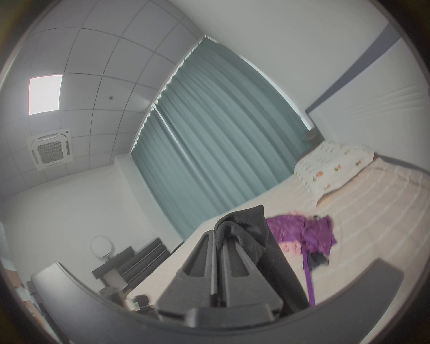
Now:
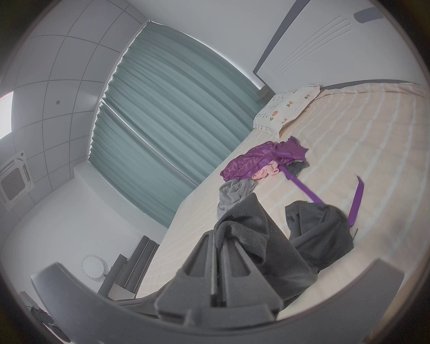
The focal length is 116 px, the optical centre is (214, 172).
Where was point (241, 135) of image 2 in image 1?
[280, 174]
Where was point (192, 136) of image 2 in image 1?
[230, 163]
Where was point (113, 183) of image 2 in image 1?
[146, 181]
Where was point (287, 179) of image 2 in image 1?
[302, 268]
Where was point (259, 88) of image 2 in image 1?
[309, 128]
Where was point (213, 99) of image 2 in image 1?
[259, 131]
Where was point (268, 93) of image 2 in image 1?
[317, 136]
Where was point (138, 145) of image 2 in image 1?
[178, 156]
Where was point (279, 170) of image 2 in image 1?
[300, 253]
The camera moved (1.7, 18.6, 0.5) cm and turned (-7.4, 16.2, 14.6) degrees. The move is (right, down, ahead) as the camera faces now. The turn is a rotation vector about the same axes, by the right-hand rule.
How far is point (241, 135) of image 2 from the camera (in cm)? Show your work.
In image 1: (280, 174)
Lens distortion: too large to triangulate
Depth by eye ≈ 157.5 cm
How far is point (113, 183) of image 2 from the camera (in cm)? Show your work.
In image 1: (146, 181)
Lens distortion: too large to triangulate
Depth by eye ≈ 221.2 cm
